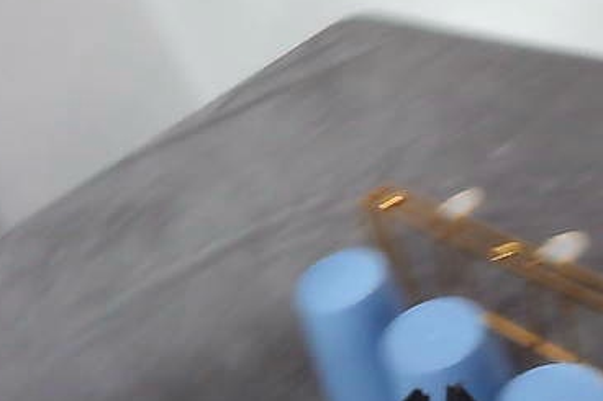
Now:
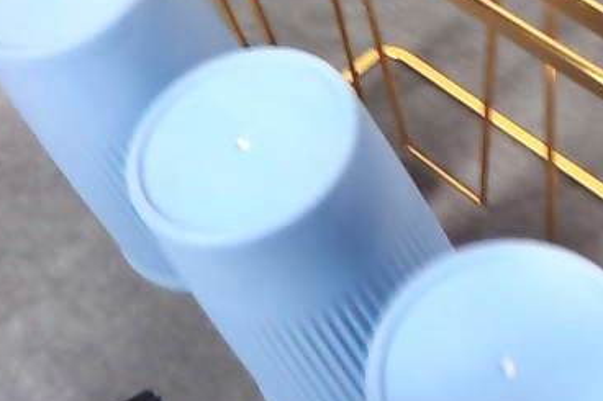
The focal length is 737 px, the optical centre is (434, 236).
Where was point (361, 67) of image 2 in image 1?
hidden
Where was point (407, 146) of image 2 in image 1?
hidden
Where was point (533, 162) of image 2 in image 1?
hidden
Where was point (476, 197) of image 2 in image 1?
hidden
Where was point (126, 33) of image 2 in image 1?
[373, 296]
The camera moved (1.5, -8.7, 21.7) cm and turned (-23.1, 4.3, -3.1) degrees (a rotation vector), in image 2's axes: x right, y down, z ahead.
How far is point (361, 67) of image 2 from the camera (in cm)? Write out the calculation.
Match in image 1: hidden, so can't triangulate
Depth ≈ 35.9 cm
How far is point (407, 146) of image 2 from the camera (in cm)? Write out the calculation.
Match in image 1: hidden, so can't triangulate
Depth ≈ 33.6 cm
